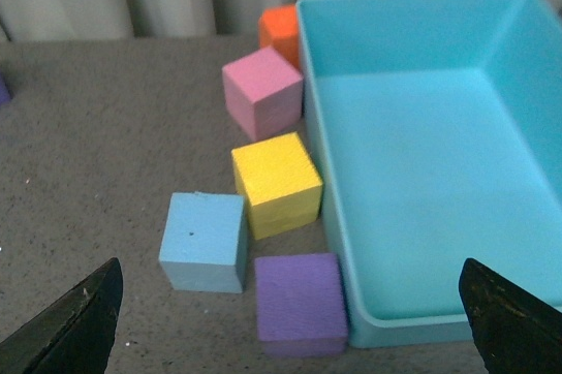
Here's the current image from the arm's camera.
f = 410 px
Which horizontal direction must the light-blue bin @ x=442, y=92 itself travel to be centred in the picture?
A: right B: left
B

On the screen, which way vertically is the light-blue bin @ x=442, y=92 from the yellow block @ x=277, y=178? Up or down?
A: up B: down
A

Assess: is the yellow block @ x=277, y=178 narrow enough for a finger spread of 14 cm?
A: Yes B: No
A

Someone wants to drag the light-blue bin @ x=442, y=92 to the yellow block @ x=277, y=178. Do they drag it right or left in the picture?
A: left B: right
A

